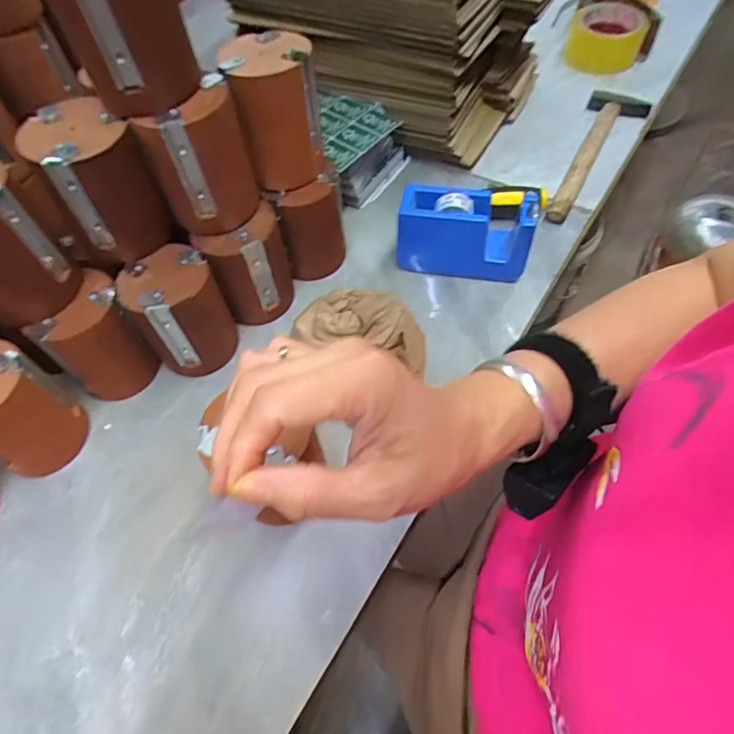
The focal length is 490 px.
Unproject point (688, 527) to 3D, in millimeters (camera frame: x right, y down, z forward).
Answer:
(123, 62, 191)

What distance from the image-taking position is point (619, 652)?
207 mm

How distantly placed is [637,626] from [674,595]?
2.2 centimetres

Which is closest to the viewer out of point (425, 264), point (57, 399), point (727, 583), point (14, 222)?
point (727, 583)

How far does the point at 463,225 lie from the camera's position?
46.9cm

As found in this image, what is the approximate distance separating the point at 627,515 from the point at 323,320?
0.302 meters

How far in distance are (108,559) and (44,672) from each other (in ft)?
0.269

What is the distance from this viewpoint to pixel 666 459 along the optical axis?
205 mm

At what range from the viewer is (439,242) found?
1.609 ft

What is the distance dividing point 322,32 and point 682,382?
0.499 metres

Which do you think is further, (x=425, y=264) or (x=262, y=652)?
(x=425, y=264)

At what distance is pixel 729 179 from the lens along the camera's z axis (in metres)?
1.465

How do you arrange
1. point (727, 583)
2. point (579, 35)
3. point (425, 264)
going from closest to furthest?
point (727, 583), point (425, 264), point (579, 35)

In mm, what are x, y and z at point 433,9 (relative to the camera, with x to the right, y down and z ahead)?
(60, -330, 461)

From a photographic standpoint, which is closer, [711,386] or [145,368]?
[711,386]

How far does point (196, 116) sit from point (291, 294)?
198 millimetres

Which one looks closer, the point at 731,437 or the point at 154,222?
the point at 731,437

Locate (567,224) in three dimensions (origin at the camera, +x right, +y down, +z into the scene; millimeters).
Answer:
(220, -156, 550)

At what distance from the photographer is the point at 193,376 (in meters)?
0.474

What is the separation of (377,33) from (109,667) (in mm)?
610

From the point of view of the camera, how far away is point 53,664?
0.339m

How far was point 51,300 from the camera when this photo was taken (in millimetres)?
382

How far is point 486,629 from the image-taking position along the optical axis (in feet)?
1.190
